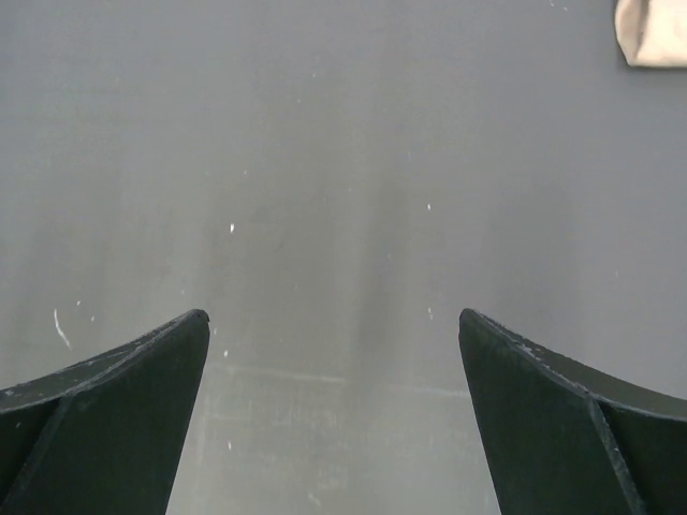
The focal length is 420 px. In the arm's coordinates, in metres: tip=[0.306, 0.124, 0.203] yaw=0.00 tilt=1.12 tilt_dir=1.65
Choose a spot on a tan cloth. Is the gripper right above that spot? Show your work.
Tan cloth: pixel (649, 26)
Going straight down, the gripper lands at: (373, 342)
Offset right in the picture ≈ 0.224 m
Offset up in the picture ≈ 0.245 m
Picture right, in the arm's axes = (cos(yaw), sin(yaw)) = (cos(0.00), sin(0.00)) = (1.000, 0.000)
Picture up, in the arm's axes = (-sin(yaw), cos(yaw)) = (0.000, 1.000)
Move = offset right * picture right + offset up * picture up = 0.224 * (1.000, 0.000) + 0.245 * (0.000, 1.000) = (0.224, 0.245) m
New position = tip + move = (0.306, 0.124) + (0.224, 0.245) = (0.530, 0.369) m
Distance to move = sqrt(0.224^2 + 0.245^2) = 0.332 m
Lined up (within 0.02 m)? 0.332 >= 0.02, so no
